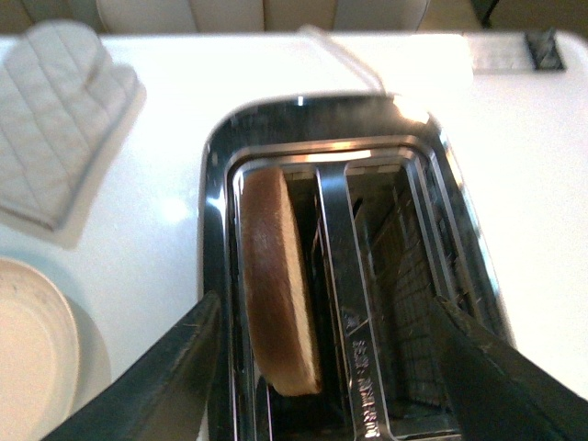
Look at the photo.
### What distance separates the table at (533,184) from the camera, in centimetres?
About 43.1 centimetres.

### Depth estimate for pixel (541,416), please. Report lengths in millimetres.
About 62 millimetres.

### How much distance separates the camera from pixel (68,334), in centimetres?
About 33.4 centimetres.

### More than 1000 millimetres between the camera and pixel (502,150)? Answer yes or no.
No.

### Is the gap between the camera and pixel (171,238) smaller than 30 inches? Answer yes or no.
Yes.

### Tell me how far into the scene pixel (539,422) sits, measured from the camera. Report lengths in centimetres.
About 6.2 centimetres.

